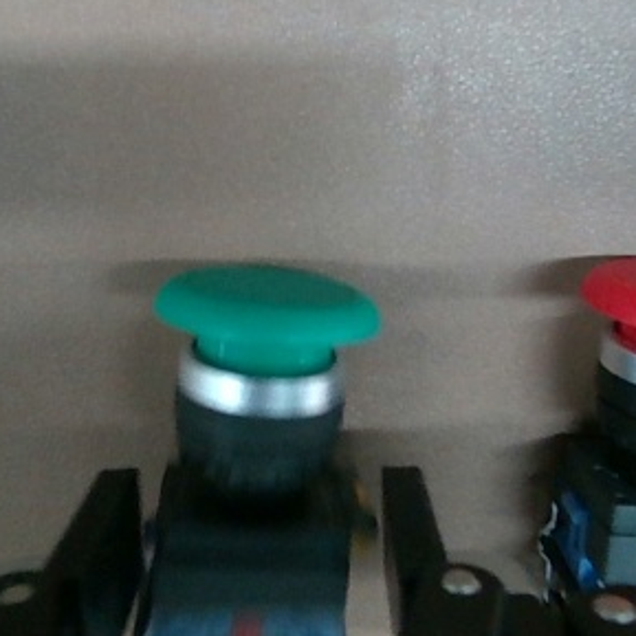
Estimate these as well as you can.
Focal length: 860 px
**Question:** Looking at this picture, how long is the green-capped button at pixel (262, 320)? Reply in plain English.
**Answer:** The object referred to as the green-capped button at pixel (262, 320) is roughly 3.7 cm long.

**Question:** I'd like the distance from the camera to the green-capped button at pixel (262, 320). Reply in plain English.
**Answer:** The z-distance from the camera to the green-capped button at pixel (262, 320) is 13.9 cm.

